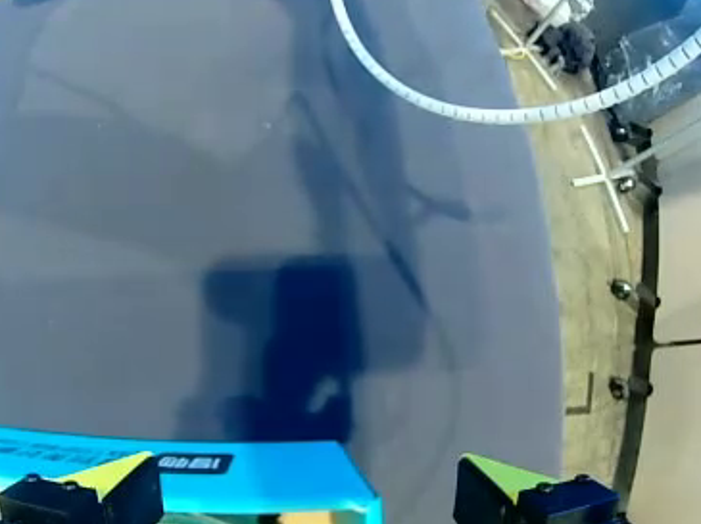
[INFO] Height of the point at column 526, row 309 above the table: 0 millimeters
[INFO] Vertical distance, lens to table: 336 millimeters
